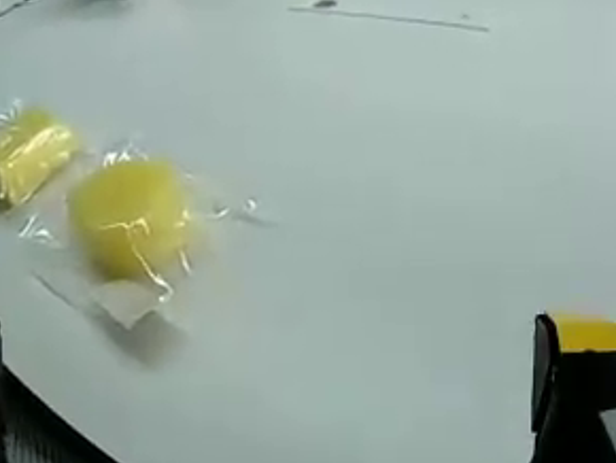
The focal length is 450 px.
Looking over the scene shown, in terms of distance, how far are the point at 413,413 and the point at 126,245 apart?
18.1cm

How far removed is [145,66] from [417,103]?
1.086 ft

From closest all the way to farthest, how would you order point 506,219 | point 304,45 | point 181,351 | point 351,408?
1. point 351,408
2. point 181,351
3. point 506,219
4. point 304,45

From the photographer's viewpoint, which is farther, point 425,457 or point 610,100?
point 610,100

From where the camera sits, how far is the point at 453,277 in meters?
0.255

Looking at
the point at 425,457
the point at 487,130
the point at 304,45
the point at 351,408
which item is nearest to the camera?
the point at 425,457

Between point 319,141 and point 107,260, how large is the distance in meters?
0.191

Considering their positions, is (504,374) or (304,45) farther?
(304,45)

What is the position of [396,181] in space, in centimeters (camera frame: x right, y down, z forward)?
(6.3, -3.4, 31.8)

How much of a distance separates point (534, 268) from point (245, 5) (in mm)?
585

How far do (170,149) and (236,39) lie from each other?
242 mm

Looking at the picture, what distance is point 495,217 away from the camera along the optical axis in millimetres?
282

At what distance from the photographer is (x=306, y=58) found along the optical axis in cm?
47.1

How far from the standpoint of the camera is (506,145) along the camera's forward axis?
332 millimetres

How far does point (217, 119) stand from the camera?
0.394 metres

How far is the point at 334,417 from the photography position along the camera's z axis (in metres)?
0.204

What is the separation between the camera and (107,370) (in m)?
0.224

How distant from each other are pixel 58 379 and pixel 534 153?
364 millimetres

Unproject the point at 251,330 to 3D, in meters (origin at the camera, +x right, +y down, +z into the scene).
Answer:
(-0.030, 0.055, 0.242)

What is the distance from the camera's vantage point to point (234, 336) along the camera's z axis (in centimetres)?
24.0

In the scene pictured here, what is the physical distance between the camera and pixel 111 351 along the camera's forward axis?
233 millimetres

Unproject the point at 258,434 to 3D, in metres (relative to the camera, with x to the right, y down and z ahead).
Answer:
(-0.021, 0.099, 0.200)
